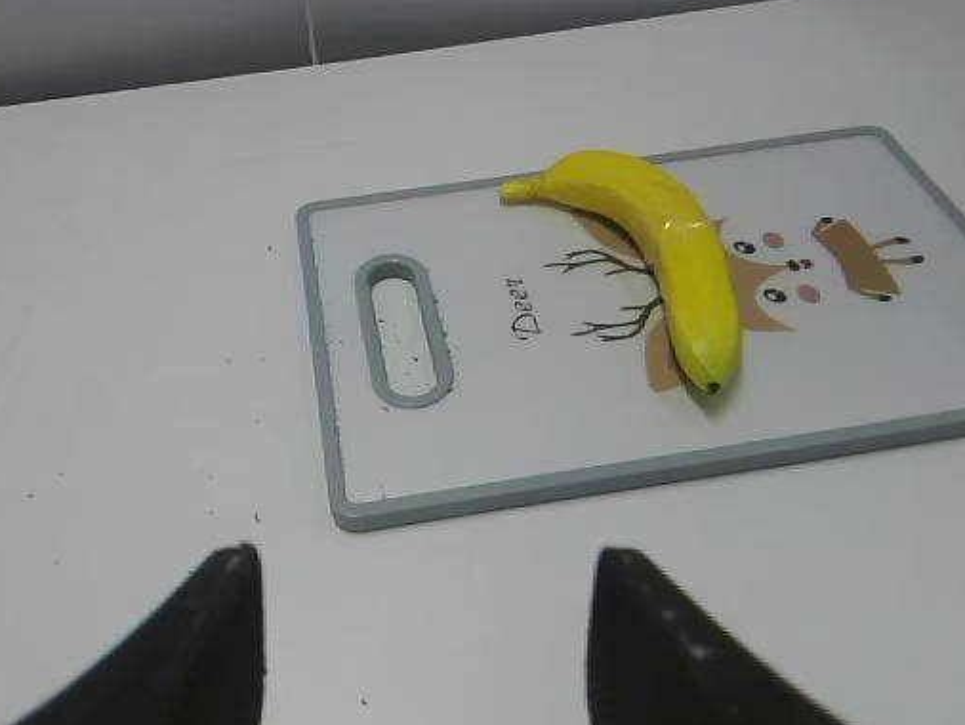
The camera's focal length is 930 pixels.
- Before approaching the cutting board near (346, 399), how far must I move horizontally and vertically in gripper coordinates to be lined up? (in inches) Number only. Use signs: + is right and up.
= -1.4, -4.1
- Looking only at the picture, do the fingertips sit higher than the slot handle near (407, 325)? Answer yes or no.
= no
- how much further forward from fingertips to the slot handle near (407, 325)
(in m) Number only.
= 0.377
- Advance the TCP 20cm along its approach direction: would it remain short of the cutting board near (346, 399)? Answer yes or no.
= yes
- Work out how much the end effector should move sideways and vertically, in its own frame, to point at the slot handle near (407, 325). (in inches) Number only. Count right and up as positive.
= -0.2, -3.2
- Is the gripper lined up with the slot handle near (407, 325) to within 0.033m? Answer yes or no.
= no
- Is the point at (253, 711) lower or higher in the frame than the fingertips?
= lower
